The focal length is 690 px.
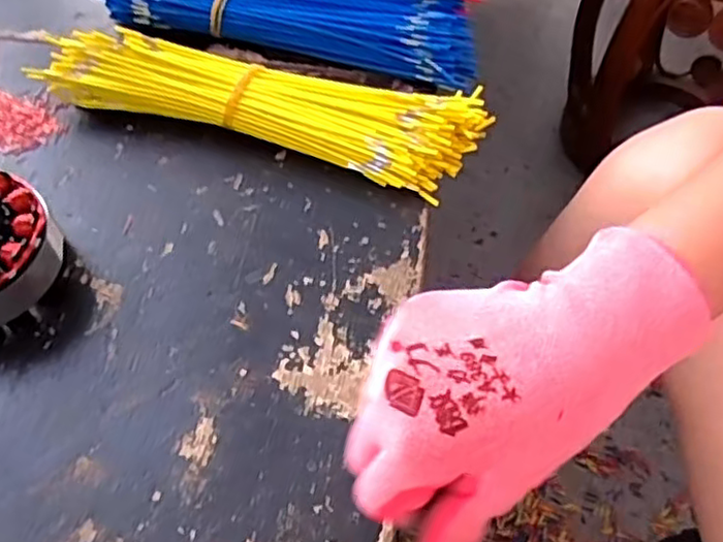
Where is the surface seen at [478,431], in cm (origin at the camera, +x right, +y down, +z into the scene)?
(3.9, 5.3, 22.6)

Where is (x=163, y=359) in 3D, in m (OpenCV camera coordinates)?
(-0.099, 0.045, 0.345)

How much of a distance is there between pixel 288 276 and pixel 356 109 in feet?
0.368

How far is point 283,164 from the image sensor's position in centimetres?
42.4

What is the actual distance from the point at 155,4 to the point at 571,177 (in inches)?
34.94

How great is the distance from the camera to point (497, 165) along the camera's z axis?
1206 mm

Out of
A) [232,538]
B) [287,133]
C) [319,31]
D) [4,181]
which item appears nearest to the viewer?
[232,538]

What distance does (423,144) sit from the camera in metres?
0.406

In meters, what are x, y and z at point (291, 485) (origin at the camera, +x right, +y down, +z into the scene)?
(-0.031, 0.097, 0.304)

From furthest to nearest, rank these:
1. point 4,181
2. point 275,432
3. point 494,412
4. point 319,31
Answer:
point 319,31 > point 4,181 > point 275,432 > point 494,412

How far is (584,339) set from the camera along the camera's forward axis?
235 mm

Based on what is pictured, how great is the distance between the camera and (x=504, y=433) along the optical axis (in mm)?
228

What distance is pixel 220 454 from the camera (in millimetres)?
314

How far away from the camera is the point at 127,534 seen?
29.3 cm

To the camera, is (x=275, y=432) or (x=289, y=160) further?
(x=289, y=160)

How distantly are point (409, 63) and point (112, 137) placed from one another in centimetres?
19.4

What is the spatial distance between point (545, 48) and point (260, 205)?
1.111 m

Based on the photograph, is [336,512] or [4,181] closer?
[336,512]

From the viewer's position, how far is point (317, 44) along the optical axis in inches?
18.47

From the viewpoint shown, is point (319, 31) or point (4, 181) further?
point (319, 31)

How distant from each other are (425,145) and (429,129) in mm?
11

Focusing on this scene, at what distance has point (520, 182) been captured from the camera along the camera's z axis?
1.197 metres

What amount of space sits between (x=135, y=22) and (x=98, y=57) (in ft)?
0.200
